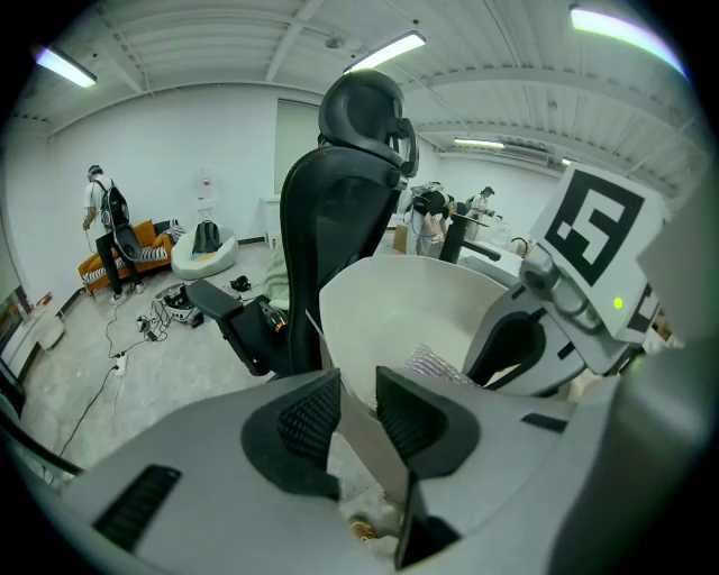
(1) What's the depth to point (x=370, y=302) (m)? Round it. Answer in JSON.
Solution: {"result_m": 0.27}
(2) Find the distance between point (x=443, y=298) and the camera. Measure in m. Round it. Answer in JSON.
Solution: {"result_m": 0.30}
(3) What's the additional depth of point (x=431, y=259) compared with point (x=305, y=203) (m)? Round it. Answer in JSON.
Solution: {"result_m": 0.13}
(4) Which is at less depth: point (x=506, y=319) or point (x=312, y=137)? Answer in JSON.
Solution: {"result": "point (x=506, y=319)"}
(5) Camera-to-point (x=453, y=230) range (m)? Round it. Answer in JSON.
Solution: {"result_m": 0.40}
